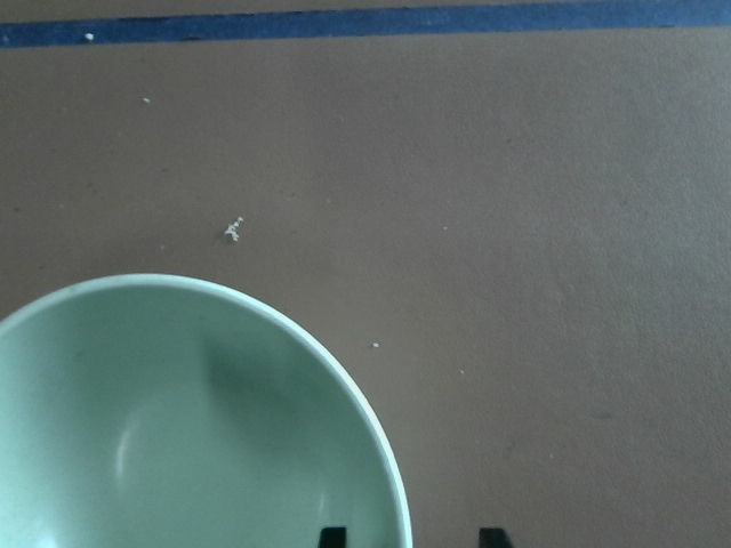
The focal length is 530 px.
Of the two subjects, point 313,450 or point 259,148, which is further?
point 259,148

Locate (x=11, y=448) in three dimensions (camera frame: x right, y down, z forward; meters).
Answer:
(-0.103, 0.051, 0.153)

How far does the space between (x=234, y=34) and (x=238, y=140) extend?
40mm

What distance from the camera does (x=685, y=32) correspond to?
17.8cm

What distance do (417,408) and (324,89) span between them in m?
0.117

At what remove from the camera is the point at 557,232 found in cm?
17.8

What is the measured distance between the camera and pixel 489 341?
178 mm

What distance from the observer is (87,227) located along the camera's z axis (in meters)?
0.195

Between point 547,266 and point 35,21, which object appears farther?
point 35,21

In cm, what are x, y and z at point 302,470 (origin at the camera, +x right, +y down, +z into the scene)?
(-2.1, 6.4, 17.0)

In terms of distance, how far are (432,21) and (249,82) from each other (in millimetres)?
69

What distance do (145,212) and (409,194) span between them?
96 millimetres

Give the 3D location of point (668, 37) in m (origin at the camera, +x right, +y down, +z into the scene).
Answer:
(0.103, -0.080, 0.179)

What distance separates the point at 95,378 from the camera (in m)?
0.160

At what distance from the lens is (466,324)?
17.9 centimetres

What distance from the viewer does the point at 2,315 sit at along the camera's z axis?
19.6 centimetres

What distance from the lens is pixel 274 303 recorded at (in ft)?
0.612

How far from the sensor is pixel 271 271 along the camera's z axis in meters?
0.187

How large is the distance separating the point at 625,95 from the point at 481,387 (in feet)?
0.362

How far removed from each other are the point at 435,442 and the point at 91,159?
161 millimetres
